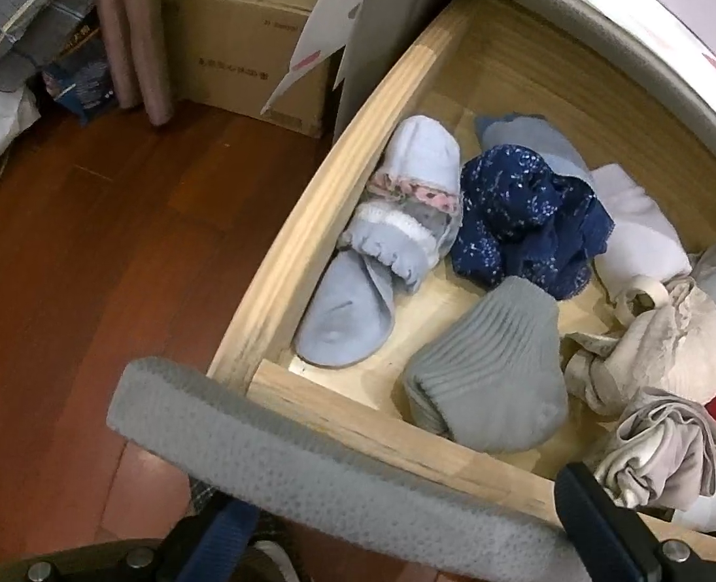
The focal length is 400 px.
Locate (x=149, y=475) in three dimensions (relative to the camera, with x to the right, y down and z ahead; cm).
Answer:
(-28.7, 23.1, 44.4)

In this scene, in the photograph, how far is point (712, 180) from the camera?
23.8 cm

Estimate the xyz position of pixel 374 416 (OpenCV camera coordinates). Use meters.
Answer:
(0.005, 0.040, 0.125)

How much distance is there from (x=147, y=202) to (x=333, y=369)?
51.0 centimetres

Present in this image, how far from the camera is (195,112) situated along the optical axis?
61.1cm

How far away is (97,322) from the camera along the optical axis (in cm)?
49.2

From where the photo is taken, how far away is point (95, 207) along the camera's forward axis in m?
0.542

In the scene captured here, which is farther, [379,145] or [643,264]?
[643,264]

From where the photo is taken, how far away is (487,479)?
0.123 metres

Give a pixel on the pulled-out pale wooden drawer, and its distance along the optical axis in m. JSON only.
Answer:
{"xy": [305, 271], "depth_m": 0.138}

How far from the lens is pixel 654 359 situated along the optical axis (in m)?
0.158

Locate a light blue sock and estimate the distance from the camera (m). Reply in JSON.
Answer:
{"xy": [357, 303], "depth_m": 0.188}

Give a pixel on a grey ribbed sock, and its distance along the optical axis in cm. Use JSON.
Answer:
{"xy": [488, 375], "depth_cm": 16.4}

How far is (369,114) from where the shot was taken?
0.520 feet

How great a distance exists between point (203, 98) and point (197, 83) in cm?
3.7

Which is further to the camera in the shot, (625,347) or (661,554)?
(625,347)

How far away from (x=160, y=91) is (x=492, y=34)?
48.3 centimetres

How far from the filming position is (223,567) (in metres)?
0.074

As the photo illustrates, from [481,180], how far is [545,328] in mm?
80

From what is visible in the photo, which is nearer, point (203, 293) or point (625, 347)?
point (625, 347)
